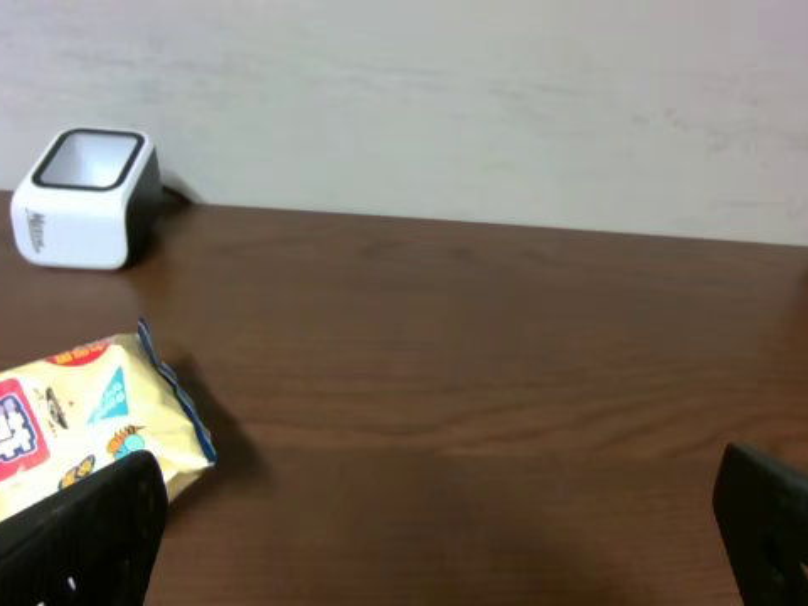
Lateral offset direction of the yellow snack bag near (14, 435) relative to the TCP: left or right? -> Relative to the gripper, the yellow snack bag is on the left.
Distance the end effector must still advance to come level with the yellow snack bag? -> Looking down the gripper's axis, the fingertips are behind the yellow snack bag by 11.4cm.
